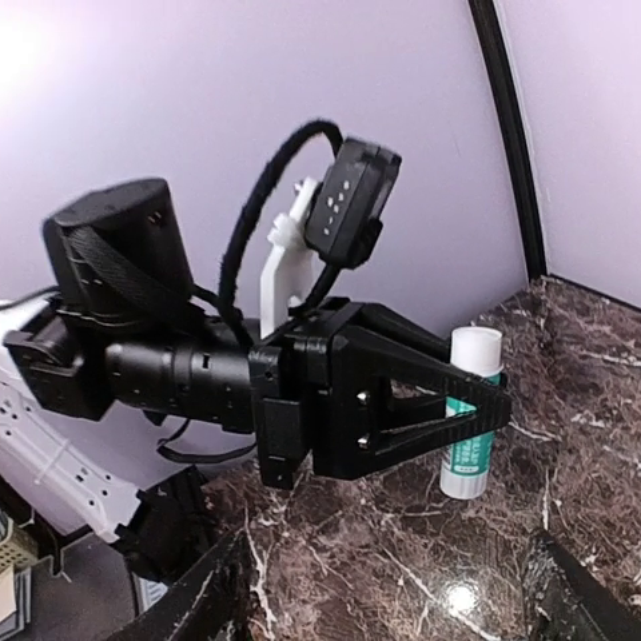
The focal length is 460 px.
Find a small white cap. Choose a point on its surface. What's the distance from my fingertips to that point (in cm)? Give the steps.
Where the fingertips would meet: pixel (385, 553), depth ≈ 9.4 cm
Small white cap: pixel (474, 346), depth ≈ 18.7 cm
Ahead = object depth - fingertip depth = 18.7 - 9.4 = 9.3 cm
Right of the fingertips ≈ 3.7 cm
Down from the fingertips ≈ -4.2 cm
Distance = √(ahead² + right² + down²) = √(9.3² + 3.7² + (-4.2)²) = 10.9 cm
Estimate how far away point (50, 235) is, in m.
0.181
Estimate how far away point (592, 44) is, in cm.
52.0
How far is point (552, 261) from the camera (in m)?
0.844
